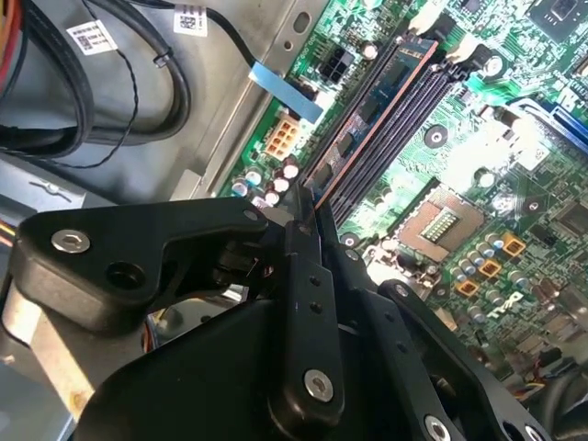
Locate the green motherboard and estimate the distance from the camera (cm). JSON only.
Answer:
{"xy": [514, 119], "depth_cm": 17.7}

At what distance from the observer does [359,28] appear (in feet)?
0.517

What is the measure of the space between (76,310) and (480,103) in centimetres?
18.6

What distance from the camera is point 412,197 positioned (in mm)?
201

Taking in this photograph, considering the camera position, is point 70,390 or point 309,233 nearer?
point 70,390

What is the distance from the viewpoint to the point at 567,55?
0.164m

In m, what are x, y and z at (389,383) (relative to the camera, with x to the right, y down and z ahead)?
(0.019, 0.032, 0.071)

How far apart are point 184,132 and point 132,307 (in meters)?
0.149

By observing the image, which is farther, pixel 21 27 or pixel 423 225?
pixel 423 225

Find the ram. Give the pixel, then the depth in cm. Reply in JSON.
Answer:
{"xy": [381, 96], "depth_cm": 16.4}

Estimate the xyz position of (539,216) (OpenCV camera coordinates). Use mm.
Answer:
(142, -2, 207)

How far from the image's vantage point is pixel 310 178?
0.576ft

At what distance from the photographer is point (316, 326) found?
7.6 centimetres

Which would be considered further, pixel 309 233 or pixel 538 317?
pixel 538 317

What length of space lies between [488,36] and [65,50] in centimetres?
18.1

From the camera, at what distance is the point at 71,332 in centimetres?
6.4

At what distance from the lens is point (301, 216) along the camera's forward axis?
5.34 inches

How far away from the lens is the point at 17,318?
0.069 metres

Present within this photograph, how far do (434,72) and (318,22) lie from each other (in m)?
0.056
